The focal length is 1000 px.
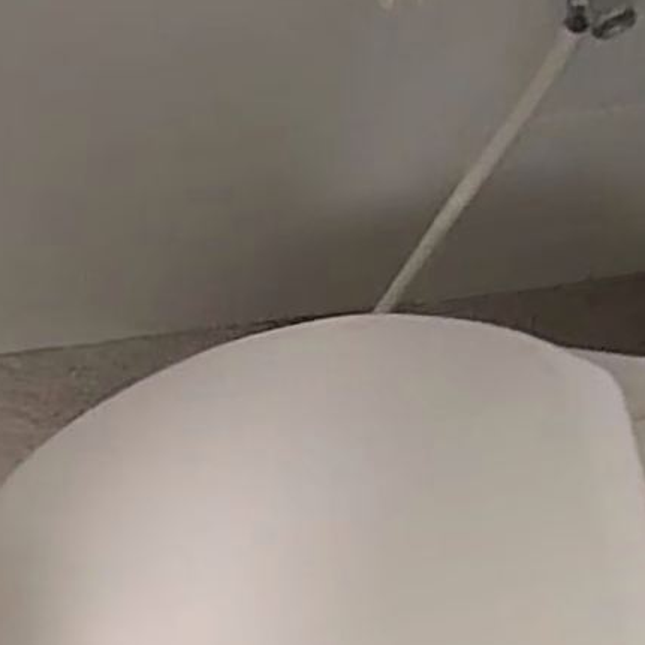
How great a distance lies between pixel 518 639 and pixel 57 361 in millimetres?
650

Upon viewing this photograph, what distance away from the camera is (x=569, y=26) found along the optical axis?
0.70 m

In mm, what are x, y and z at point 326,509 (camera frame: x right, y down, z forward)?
(3, 118, 625)

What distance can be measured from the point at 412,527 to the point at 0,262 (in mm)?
480

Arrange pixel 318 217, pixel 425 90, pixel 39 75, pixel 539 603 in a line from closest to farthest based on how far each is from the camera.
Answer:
1. pixel 539 603
2. pixel 39 75
3. pixel 425 90
4. pixel 318 217

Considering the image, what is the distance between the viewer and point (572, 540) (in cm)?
60.1

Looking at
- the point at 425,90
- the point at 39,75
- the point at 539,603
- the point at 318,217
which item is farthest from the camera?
the point at 318,217

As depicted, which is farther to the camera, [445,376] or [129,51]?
[129,51]

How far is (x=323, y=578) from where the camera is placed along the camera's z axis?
0.61 meters

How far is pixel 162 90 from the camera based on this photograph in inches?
29.66

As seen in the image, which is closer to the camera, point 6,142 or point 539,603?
point 539,603

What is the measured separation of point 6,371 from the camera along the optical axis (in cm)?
106.7

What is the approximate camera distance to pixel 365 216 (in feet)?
3.07

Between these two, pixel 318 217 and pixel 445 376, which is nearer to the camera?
pixel 445 376

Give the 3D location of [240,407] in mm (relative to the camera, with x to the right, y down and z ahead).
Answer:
(-53, 55, 633)

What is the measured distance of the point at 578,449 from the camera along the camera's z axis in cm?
61.2

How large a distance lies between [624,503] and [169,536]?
0.28 meters

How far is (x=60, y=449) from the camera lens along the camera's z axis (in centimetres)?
61.8

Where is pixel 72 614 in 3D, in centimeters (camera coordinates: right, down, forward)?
(-15.5, 18.1, 59.3)

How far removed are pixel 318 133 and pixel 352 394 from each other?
0.28 meters

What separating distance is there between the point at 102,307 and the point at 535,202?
0.43 m

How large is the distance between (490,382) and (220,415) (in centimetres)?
17.0

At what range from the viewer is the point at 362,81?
0.79 meters
